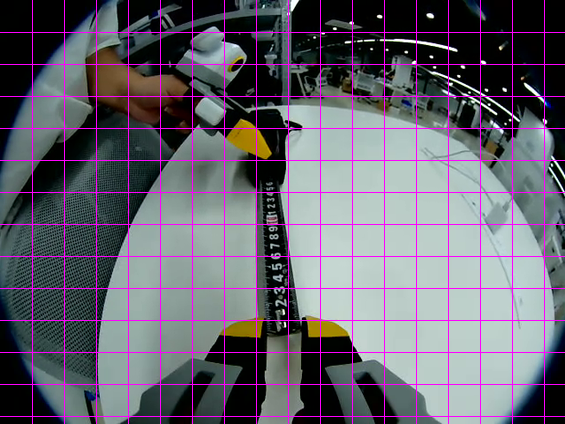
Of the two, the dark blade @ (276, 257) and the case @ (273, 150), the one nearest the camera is the dark blade.
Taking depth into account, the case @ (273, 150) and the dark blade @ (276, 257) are 12.5cm apart.
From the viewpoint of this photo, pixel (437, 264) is 15.3cm away.
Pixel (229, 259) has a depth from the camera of 16.7cm.
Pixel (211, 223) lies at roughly 19.6cm from the camera.
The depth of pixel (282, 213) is 18.4cm.
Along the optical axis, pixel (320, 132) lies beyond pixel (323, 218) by 15.9cm.
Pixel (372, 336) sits 11.8cm from the camera.
